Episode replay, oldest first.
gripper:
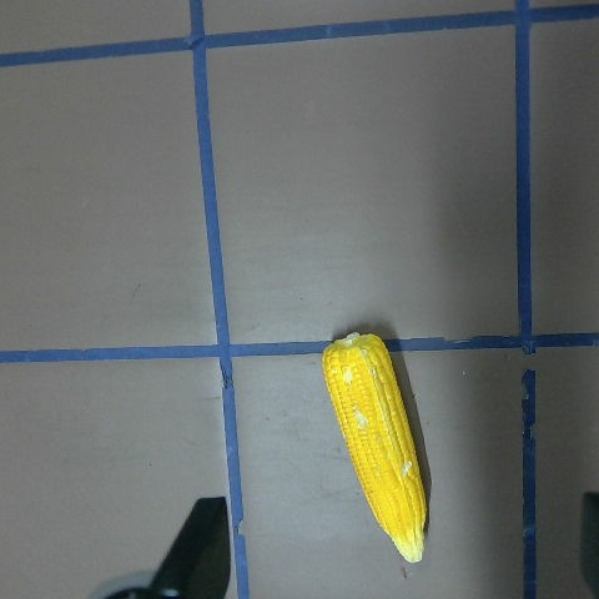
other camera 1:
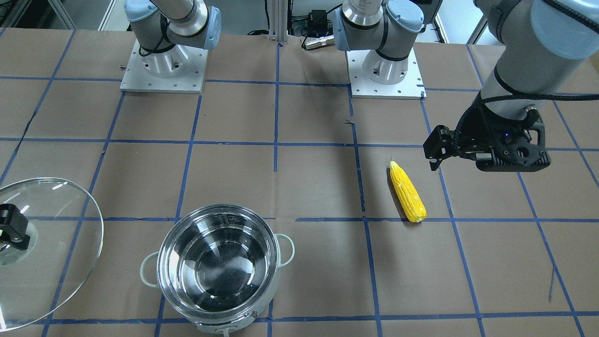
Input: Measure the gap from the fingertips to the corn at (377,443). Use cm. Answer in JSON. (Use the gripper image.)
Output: {"value_cm": 25.4}
